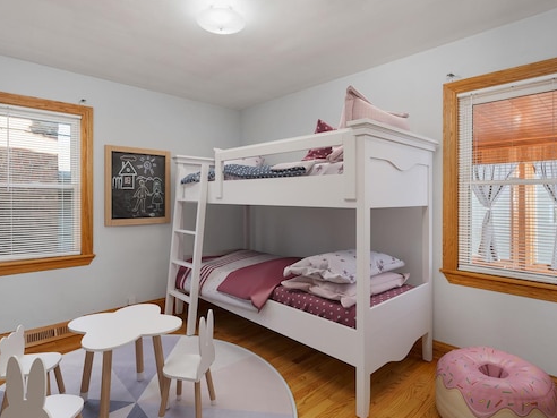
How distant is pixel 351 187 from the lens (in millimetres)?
1778

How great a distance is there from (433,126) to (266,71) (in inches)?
56.5

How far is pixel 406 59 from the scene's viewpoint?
103 inches

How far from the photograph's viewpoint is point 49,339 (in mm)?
2655

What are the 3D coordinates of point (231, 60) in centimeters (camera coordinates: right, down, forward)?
(-38, -119, 265)

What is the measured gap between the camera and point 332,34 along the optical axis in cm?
225

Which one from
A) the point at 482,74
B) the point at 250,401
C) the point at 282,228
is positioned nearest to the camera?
the point at 250,401

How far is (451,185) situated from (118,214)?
9.42ft

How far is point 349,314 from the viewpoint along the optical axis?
187cm

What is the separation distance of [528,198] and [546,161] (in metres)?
0.24

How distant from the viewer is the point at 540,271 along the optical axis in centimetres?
208

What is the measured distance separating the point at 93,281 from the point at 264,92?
251 centimetres

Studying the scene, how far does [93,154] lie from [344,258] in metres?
2.43

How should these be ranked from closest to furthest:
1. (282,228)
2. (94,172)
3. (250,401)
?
(250,401) → (94,172) → (282,228)

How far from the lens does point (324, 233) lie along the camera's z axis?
3171mm

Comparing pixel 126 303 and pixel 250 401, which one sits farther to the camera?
pixel 126 303

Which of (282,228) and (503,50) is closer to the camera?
(503,50)

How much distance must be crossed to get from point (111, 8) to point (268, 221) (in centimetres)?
244

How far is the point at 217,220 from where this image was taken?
386cm

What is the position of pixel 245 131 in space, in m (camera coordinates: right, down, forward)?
(-0.42, -0.96, 4.12)

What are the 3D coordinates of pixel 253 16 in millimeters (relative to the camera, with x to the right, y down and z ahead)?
(-157, -1157, 2001)

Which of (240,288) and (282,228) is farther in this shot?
(282,228)

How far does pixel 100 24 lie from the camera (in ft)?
6.79
